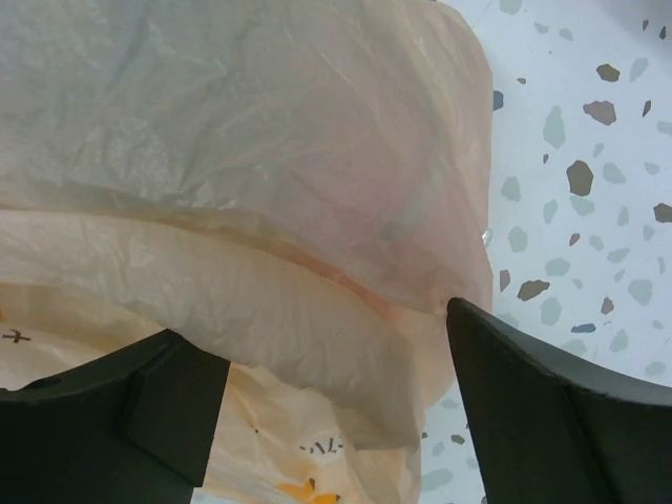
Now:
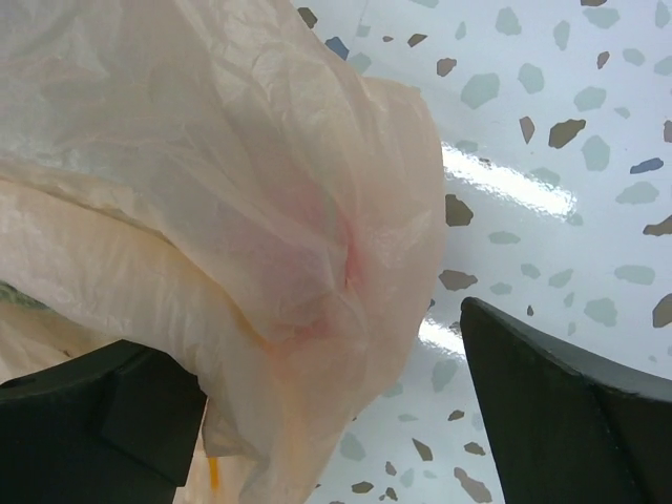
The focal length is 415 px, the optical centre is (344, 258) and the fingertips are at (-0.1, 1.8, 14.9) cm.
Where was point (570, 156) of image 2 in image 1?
[531, 309]
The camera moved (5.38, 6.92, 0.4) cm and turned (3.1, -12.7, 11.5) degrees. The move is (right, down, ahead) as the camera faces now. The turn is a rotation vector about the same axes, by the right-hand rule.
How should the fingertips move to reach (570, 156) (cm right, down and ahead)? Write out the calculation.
In image 1: (531, 309)
Lens distortion: small
Corrected for the turn = (531, 309) rotated by (-3.1, 12.7, -11.5) degrees = (668, 287)
Parallax in y = 287 - 156 = 131 px
Pixels from centre = 287 - 258 = 29 px
Depth = (focal length * move down - pixels from centre * move ahead) / parallax = (415 * 6.92 - 29 * 0.4) / 131 = (2871.8 - 11.6) / 131 = 2860.2 / 131 = 21.8 cm
Right of the camera = (x - centre x) * depth / focal length = (570 - 344) * 21.8 / 415 = 11.9 cm
Down from the camera = (y - centre y) * depth / focal length = (156 - 258) * 21.8 / 415 = -5.4 cm
From the fingertips = (right, down, depth) - fingertips = (11.9, -5.4, 21.8) - (-0.1, 1.8, 14.9) = (12.0, -7.2, 6.9) cm
Would the fingertips close on that exact spot? no
